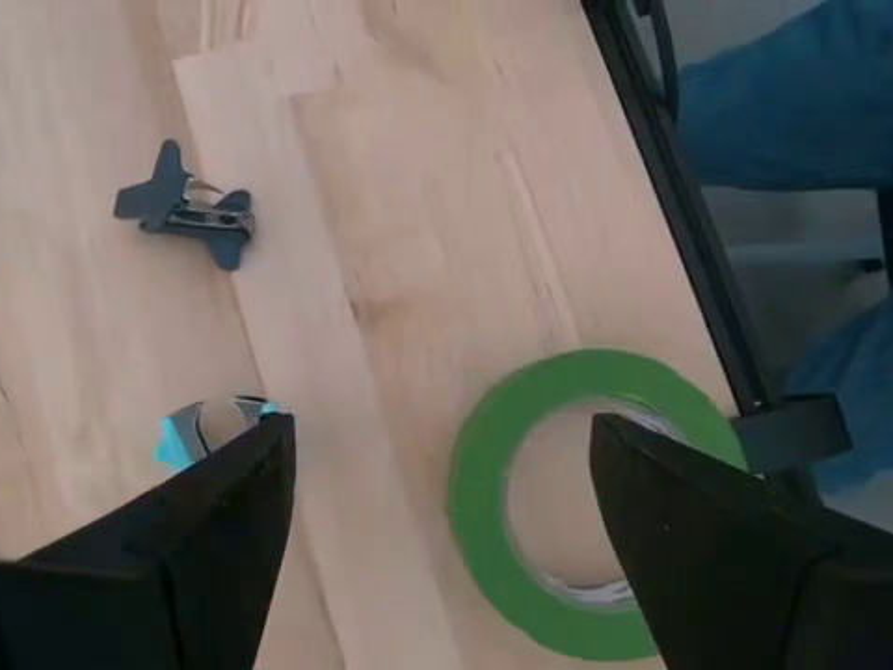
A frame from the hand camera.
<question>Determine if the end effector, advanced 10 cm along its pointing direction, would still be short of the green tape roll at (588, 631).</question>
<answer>no</answer>
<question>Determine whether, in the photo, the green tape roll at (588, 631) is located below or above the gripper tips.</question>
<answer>In the photo, the green tape roll at (588, 631) is below the gripper tips.</answer>
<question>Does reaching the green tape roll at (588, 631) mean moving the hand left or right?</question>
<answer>Right for the green tape roll at (588, 631).</answer>
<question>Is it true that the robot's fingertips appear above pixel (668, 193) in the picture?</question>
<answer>No.</answer>
